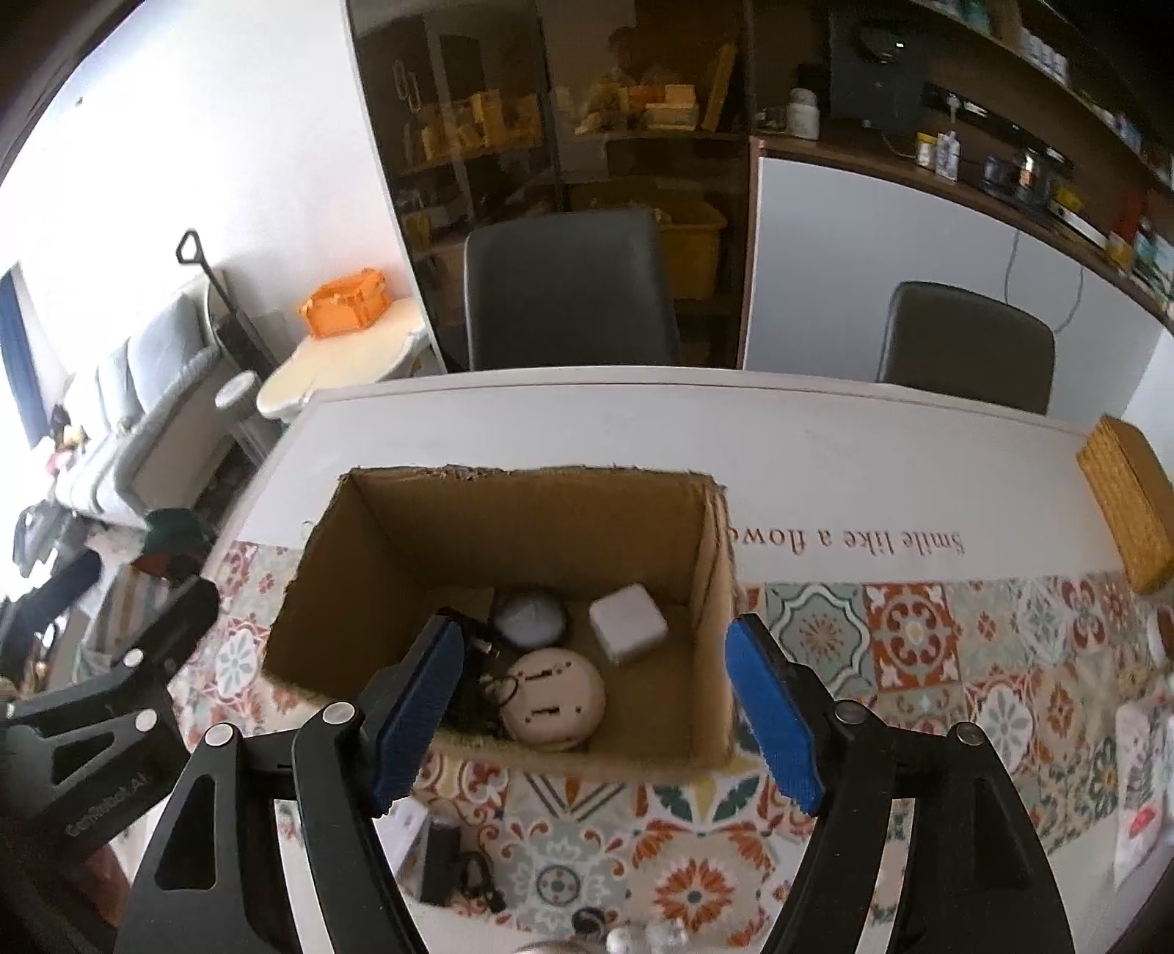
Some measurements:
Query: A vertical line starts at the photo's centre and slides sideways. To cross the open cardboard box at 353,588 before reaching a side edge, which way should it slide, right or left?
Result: Left.
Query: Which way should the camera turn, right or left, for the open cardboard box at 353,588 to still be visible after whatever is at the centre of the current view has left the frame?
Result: Left.
